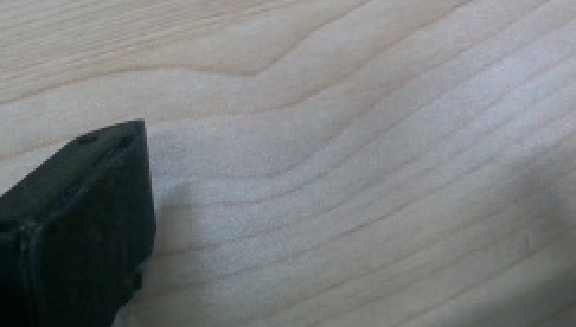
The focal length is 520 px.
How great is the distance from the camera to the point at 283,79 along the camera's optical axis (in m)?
0.15

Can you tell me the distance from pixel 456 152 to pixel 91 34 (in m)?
0.11

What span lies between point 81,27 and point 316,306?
0.350 feet

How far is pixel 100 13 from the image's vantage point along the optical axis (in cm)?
15.8

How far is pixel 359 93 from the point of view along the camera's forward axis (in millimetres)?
144

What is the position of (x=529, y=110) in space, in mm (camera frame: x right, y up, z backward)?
(69, 15, -141)

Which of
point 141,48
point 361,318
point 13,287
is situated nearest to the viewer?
point 13,287

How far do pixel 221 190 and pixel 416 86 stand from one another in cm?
6.2

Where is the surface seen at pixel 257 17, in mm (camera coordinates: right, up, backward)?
(-9, 44, -155)

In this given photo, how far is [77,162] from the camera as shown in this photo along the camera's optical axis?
8.4 cm

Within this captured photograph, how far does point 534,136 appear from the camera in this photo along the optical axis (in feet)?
0.45

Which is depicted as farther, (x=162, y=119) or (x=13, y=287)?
(x=162, y=119)

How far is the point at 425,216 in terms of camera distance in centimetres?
13.0

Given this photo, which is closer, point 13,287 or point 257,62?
point 13,287

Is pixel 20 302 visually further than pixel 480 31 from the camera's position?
No

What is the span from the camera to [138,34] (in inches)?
6.08

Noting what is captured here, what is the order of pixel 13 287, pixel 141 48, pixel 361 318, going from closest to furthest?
pixel 13 287 → pixel 361 318 → pixel 141 48

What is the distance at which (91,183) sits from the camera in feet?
0.26

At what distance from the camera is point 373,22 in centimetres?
15.3

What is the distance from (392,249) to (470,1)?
0.08 meters

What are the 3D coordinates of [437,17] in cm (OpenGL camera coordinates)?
(4.6, 4.5, -15.3)

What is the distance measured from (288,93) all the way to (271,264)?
4.8 cm
